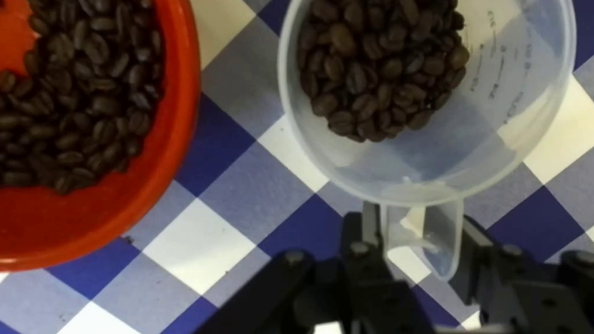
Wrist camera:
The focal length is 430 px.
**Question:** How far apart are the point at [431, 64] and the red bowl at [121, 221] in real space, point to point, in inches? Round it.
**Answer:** 5 inches.

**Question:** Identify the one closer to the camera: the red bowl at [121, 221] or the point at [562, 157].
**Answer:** The red bowl at [121, 221].

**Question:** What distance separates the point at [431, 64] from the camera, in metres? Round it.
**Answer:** 0.17 metres.

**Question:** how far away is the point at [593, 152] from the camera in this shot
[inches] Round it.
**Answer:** 9 inches.

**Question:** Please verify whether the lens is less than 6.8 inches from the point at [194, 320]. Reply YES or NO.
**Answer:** NO.

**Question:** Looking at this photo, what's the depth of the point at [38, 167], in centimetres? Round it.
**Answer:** 20 centimetres.

